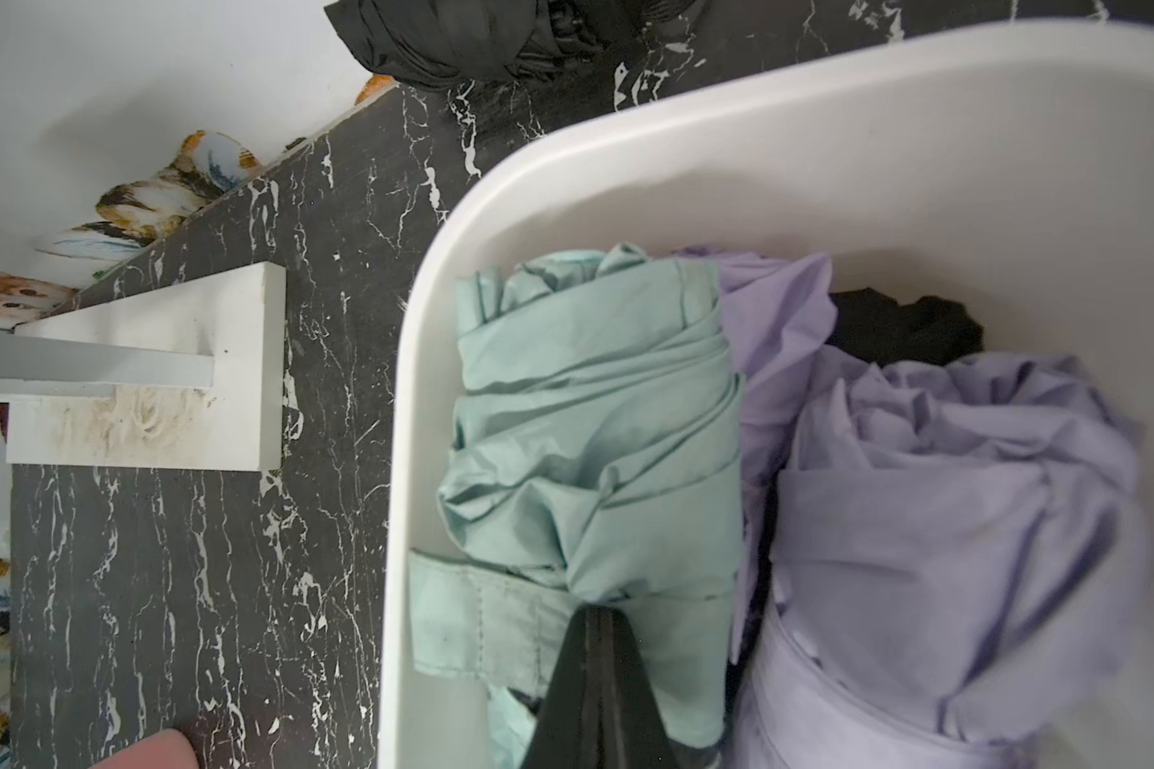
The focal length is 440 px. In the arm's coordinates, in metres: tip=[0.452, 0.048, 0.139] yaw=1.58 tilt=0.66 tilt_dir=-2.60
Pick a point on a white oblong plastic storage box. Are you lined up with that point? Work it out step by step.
White oblong plastic storage box: pixel (1036, 120)
Going straight down, the gripper lands at: (701, 521)
Offset right in the image ≈ 0.079 m
Offset up in the image ≈ 0.090 m
Image right, in the arm's axes = (cos(yaw), sin(yaw)) = (cos(1.58), sin(1.58)) = (-0.009, 1.000)
Image up, in the arm's axes = (-sin(yaw), cos(yaw)) = (-1.000, -0.009)
Move = offset right * image right + offset up * image up = 0.079 * (-0.009, 1.000) + 0.090 * (-1.000, -0.009) = (-0.091, 0.078) m
Target = tip + move = (0.452, 0.048) + (-0.091, 0.078) = (0.361, 0.126) m
Distance to move = sqrt((-0.091)^2 + 0.078^2) = 0.120 m
Lined up (within 0.02 m)? 0.120 >= 0.02, so no
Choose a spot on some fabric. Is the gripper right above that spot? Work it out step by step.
Fabric: pixel (777, 312)
Going straight down, the gripper lands at: (701, 521)
Offset right in the image ≈ 0.038 m
Offset up in the image ≈ 0.069 m
Image right, in the arm's axes = (cos(yaw), sin(yaw)) = (cos(1.58), sin(1.58)) = (-0.009, 1.000)
Image up, in the arm's axes = (-sin(yaw), cos(yaw)) = (-1.000, -0.009)
Move = offset right * image right + offset up * image up = 0.038 * (-0.009, 1.000) + 0.069 * (-1.000, -0.009) = (-0.069, 0.037) m
Target = tip + move = (0.452, 0.048) + (-0.069, 0.037) = (0.383, 0.085) m
Distance to move = sqrt((-0.069)^2 + 0.037^2) = 0.078 m
Lined up (within 0.02 m)? 0.078 >= 0.02, so no
